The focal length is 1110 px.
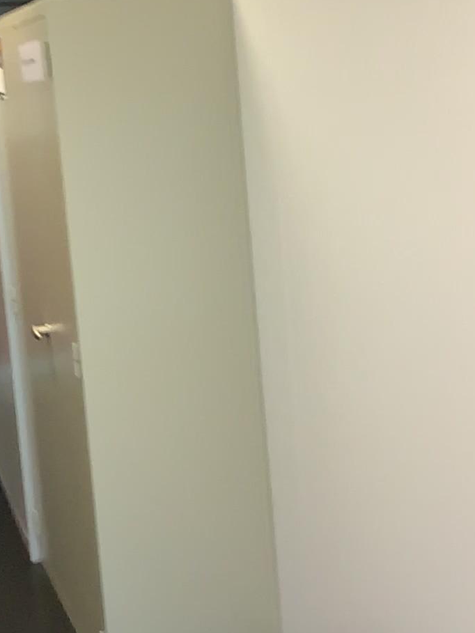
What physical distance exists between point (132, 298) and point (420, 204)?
3.35 ft

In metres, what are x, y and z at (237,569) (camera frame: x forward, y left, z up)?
(3.20, 0.00, -0.70)

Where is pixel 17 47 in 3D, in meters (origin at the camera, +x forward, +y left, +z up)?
(3.28, 0.66, 0.81)

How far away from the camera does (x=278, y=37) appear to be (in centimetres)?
264

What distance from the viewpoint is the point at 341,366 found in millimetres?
2603

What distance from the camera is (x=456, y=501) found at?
2.21m

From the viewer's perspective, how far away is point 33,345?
334 centimetres

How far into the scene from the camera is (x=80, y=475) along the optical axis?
3068mm

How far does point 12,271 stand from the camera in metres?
3.72

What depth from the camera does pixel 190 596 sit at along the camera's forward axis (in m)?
3.16

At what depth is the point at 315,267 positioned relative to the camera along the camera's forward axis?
265 cm

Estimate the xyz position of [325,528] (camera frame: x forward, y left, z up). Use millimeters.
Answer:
(2844, -219, -523)

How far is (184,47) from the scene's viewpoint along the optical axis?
2861mm
